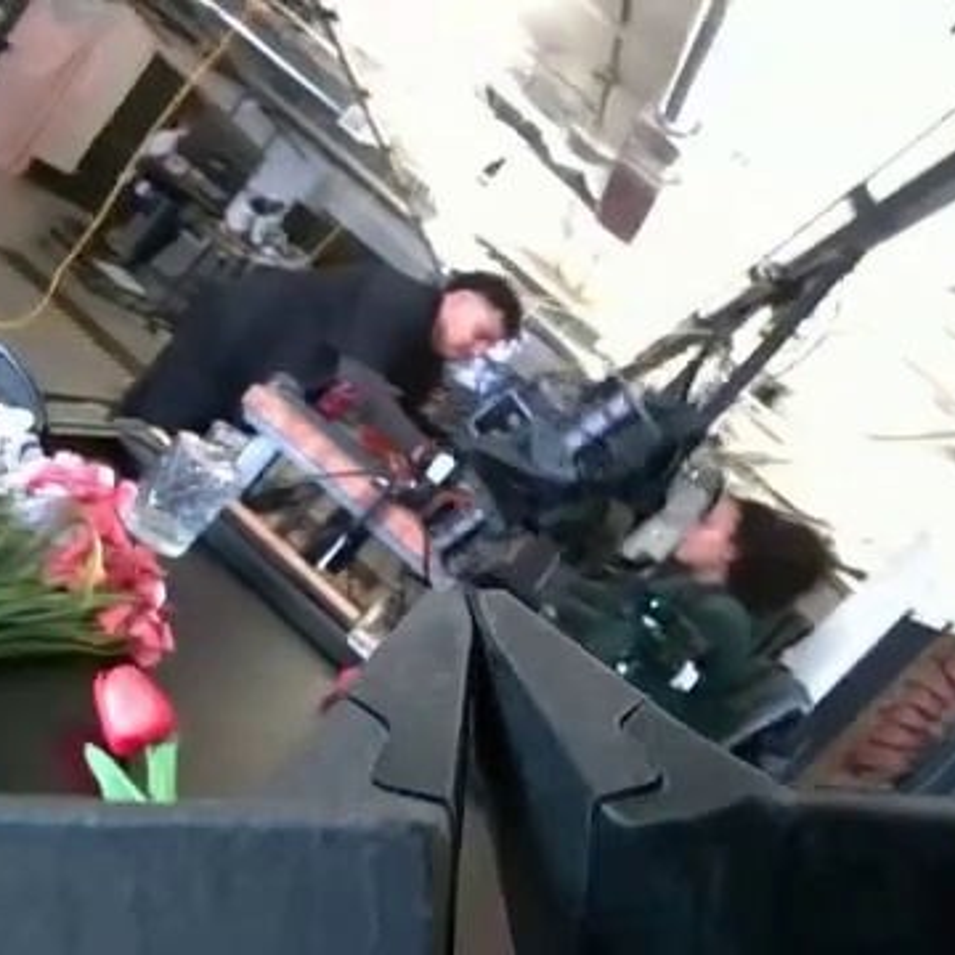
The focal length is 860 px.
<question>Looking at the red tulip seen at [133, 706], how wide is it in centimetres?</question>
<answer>For the red tulip seen at [133, 706], the width is 3.1cm.</answer>
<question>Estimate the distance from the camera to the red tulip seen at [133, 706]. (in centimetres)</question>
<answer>The distance between the lens and the red tulip seen at [133, 706] is 42.8cm.</answer>
